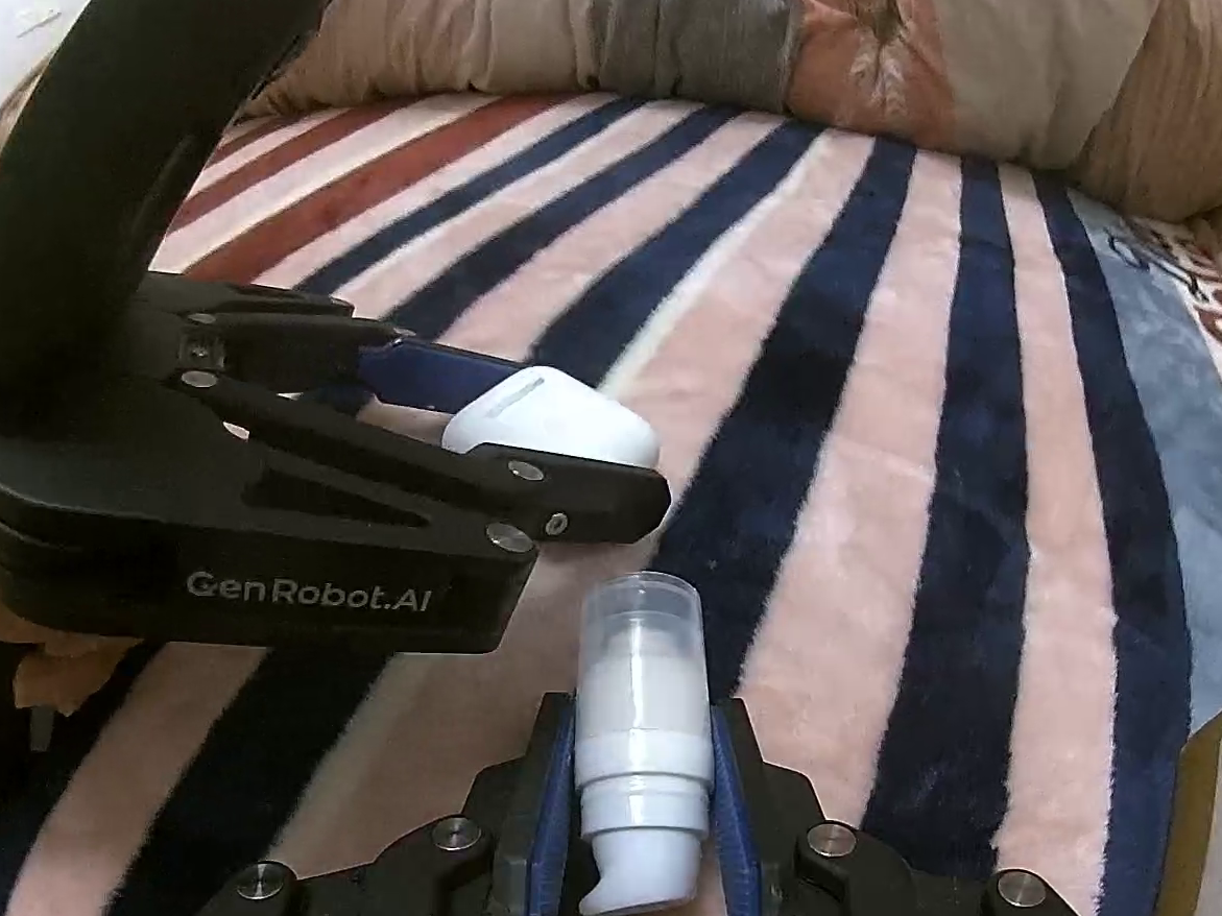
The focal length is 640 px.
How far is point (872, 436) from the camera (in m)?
0.185
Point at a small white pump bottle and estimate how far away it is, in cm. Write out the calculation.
Pixel: (640, 761)
Endpoints: (574, 746), (712, 741)
Size in the image = √((712 - 574)² + (746 - 741)²) = 138 px
Actual size ≈ 2.5 cm
Distance = focal length × actual size / size in the image = 640 × 2.5 / 138 = 11.6 cm
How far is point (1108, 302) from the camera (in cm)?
25.5
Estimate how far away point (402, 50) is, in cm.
39.9
